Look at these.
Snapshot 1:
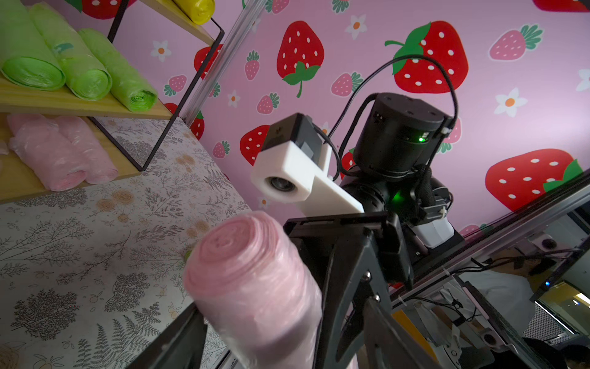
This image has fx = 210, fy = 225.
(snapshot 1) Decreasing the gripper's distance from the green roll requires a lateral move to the left.
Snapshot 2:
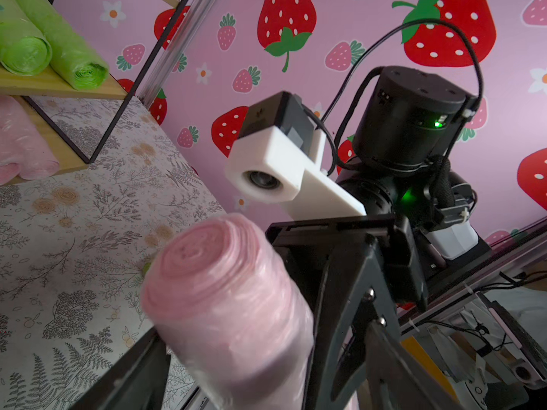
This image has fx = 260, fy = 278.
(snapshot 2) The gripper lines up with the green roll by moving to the left.
